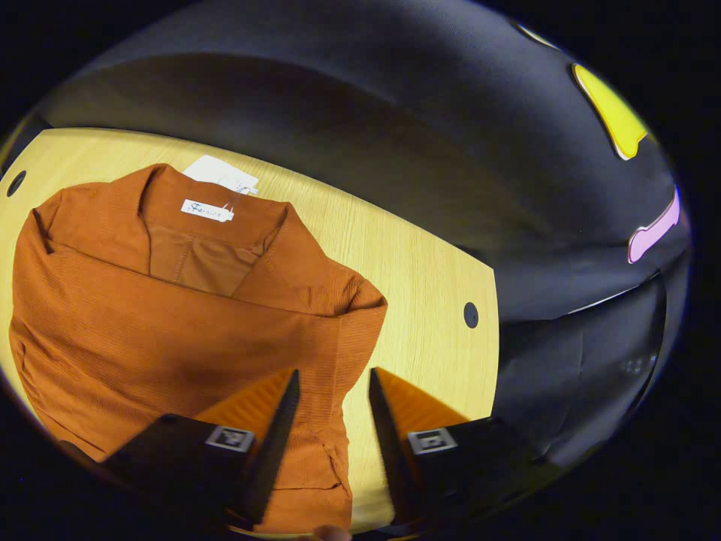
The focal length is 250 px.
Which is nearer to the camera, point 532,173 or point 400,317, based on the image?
point 532,173

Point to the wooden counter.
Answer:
(418,271)

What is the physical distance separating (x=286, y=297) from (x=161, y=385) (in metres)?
0.171

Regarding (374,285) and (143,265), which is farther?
(374,285)

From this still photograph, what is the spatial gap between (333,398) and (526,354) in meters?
0.535

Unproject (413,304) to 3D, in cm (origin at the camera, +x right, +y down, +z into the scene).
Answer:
(7.7, 5.6, 34.0)

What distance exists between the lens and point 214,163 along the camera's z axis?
0.227 meters

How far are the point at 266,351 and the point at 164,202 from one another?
215 millimetres

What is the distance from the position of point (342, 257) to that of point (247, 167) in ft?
0.590

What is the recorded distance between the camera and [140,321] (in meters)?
0.154

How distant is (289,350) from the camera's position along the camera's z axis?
0.219 meters

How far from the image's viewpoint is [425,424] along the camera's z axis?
7.5cm

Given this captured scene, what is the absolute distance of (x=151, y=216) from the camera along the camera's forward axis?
184mm

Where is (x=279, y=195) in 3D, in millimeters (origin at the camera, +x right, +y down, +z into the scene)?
(-97, -104, 267)

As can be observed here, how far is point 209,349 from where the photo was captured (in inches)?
7.17

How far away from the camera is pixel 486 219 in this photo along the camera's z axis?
28.6 cm

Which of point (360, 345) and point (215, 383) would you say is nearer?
point (215, 383)

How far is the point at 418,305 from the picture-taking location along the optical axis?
0.344 metres
